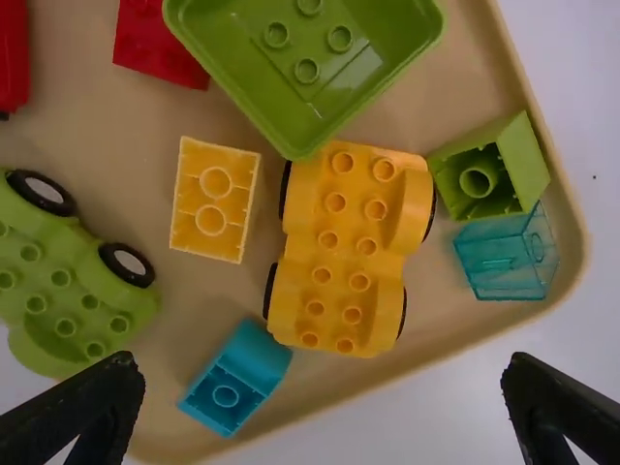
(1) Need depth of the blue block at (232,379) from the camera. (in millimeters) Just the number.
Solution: 185
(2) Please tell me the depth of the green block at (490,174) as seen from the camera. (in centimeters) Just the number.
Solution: 14.6
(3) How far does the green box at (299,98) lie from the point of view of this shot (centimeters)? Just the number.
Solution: 14.6
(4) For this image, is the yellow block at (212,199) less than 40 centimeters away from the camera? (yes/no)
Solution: yes
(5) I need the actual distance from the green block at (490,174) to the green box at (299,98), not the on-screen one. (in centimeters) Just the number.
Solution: 8.0
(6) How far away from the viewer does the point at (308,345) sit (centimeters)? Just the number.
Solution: 17.5
